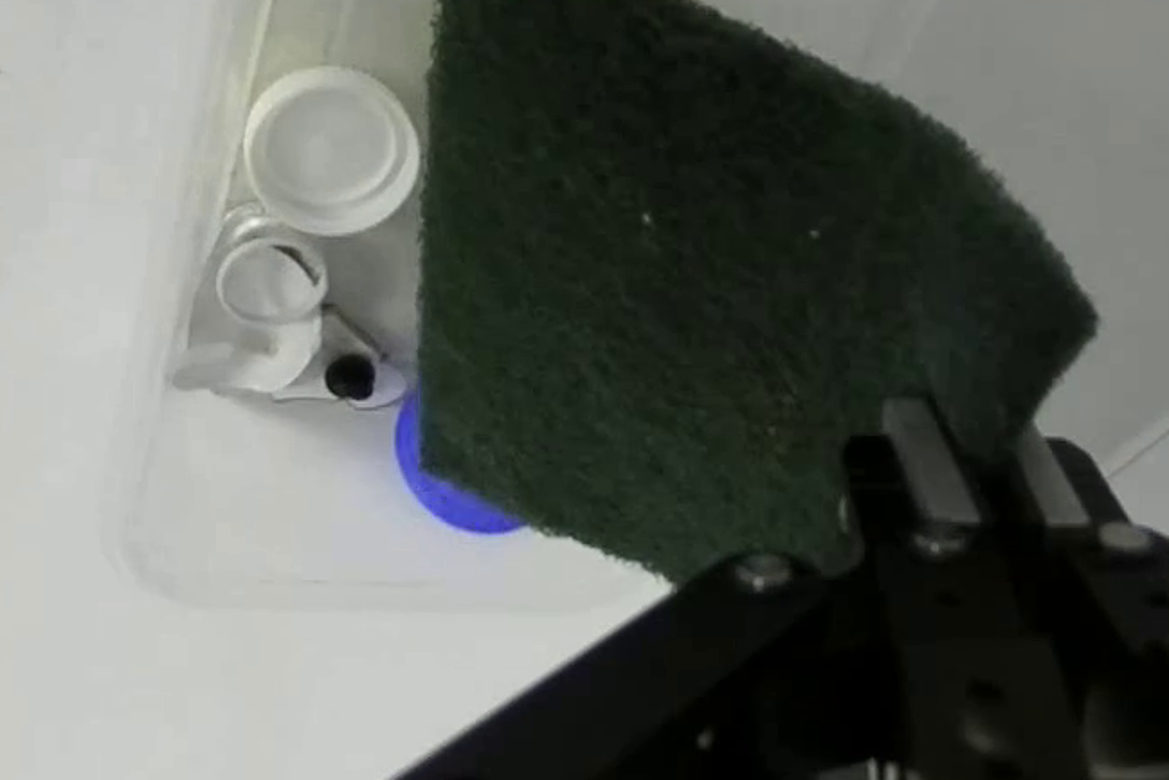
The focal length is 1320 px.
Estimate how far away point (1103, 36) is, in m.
0.344
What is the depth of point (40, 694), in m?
0.314
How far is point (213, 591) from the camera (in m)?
0.319
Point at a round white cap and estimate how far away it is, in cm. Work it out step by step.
Pixel: (330, 130)
Edges: (331, 69), (331, 235)
Span in the image = 235 - 69 = 166 px
True span: about 3.2 cm
Distance = focal length * true span / span in the image = 1320 * 3.2 / 166 = 25.4 cm
